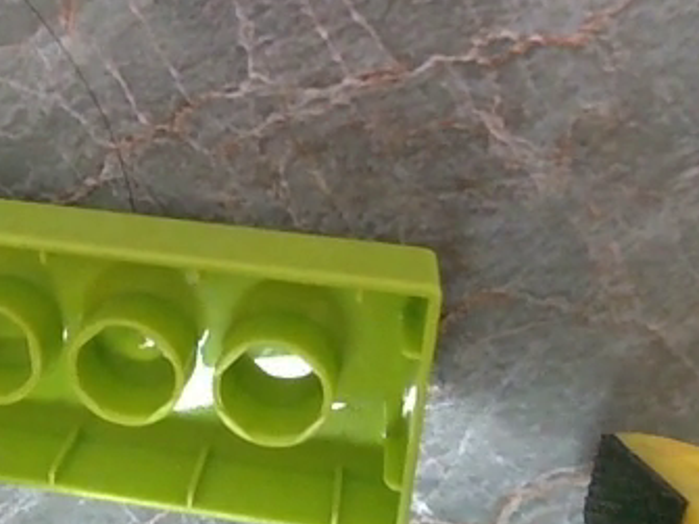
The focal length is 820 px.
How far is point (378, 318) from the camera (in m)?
0.089
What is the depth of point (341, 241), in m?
0.088
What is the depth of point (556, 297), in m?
0.091
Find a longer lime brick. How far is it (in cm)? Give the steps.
Location: (151, 360)
Endpoints: (106, 494), (141, 215)
Apparent size = √((141 - 106)² + (494 - 215)²) = 281 px
Real size ≈ 3.3 cm
Distance from the camera = focal length × real size / apparent size = 820 × 3.3 / 281 = 9.6 cm
